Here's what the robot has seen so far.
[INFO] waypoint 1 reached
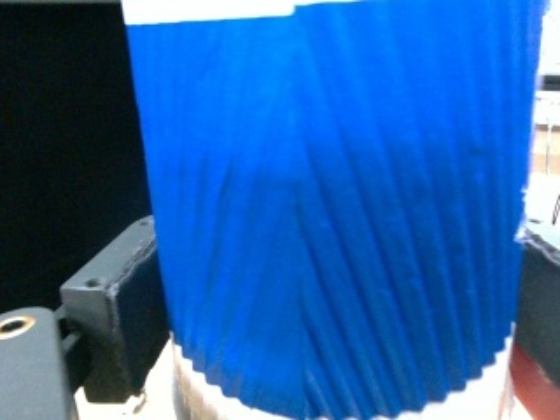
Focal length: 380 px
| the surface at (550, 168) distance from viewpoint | 124.2 centimeters |
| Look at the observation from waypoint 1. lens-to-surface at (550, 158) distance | 123.1 centimeters |
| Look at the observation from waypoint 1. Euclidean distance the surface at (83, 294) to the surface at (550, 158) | 151.7 centimeters |
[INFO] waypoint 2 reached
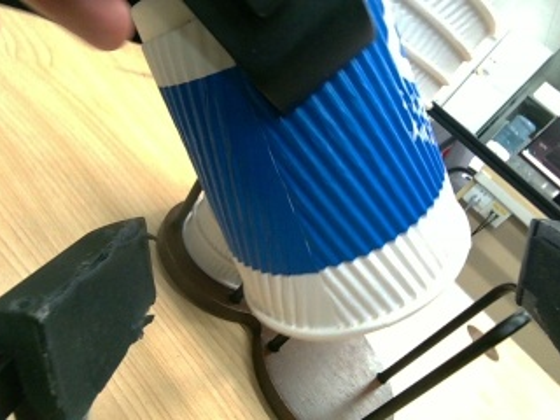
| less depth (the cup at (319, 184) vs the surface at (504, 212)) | the cup at (319, 184) |
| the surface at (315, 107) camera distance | 7.0 centimeters |
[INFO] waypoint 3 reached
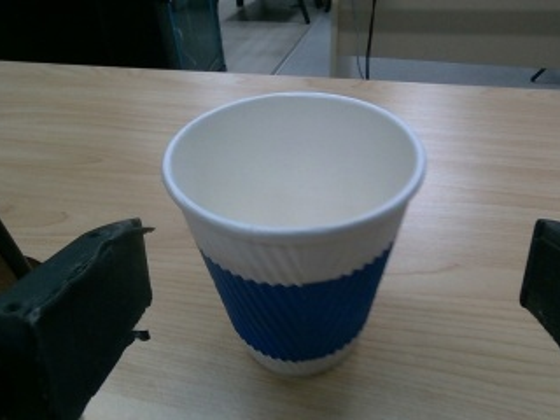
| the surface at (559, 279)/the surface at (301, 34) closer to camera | the surface at (559, 279) |
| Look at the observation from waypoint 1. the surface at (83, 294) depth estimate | 6.6 centimeters |
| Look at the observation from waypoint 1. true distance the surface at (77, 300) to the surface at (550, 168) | 152.8 centimeters |
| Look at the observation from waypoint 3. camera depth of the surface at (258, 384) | 15.4 centimeters |
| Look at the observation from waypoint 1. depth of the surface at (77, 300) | 6.6 centimeters |
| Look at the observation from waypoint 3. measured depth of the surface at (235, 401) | 14.9 centimeters |
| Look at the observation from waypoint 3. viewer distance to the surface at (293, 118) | 14.8 centimeters |
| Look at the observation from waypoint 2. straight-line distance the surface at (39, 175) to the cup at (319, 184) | 22.6 centimeters |
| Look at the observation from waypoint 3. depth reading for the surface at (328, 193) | 15.8 centimeters |
